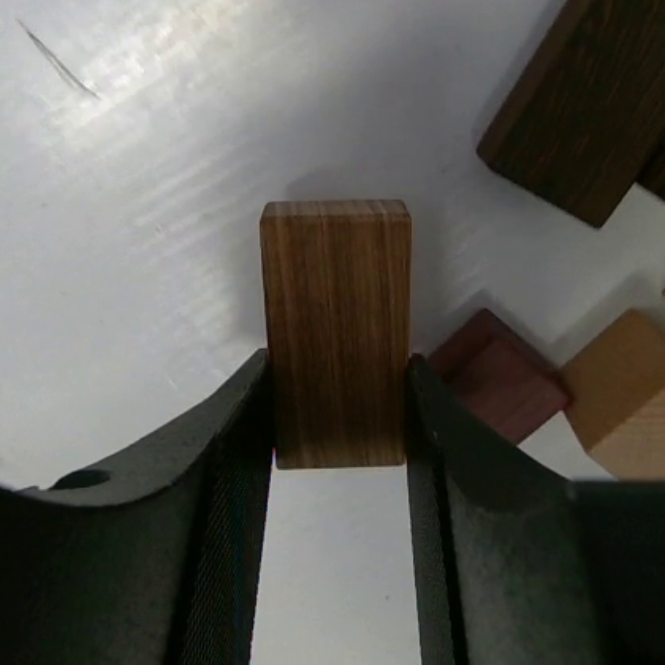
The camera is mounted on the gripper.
Quick sanity check: is the small reddish-dark cube located at (x=504, y=377) closer than 0.02 m to the end effector tips? Write 1 for yes and 0 for no.
Answer: 0
Give the straight-line distance between the mid-brown oblong block located at (x=334, y=330) and the tool tip.
Answer: 0.022 m.
